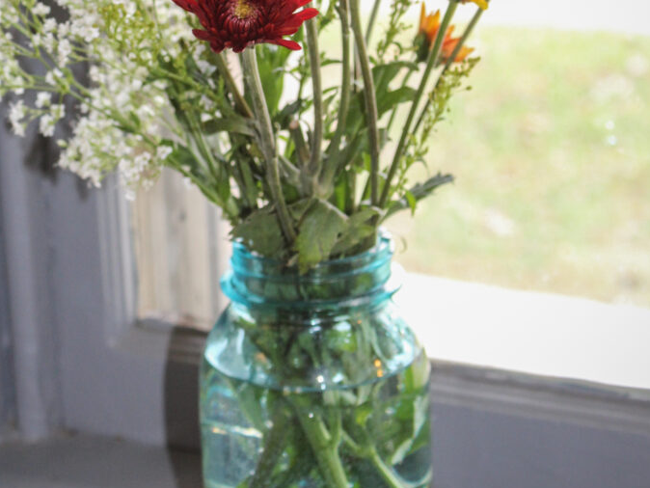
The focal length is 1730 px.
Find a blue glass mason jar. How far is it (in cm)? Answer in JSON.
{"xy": [316, 458], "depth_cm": 72.5}
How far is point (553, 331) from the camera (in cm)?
87.1
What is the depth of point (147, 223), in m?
0.948
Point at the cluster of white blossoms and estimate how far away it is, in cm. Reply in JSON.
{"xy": [50, 53], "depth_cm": 73.0}
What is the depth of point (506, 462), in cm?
87.3
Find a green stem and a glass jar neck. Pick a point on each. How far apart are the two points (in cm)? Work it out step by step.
Green stem: pixel (314, 63), depth: about 65.9 cm
Glass jar neck: pixel (311, 284), depth: about 71.5 cm
Offset in the image plane: about 8.8 cm
Depth offset = 71.5 - 65.9 = 5.6 cm
Total distance = sqrt(offset in the image plane^2 + depth offset^2) = sqrt(8.8^2 + 5.6^2) = 10.4 cm
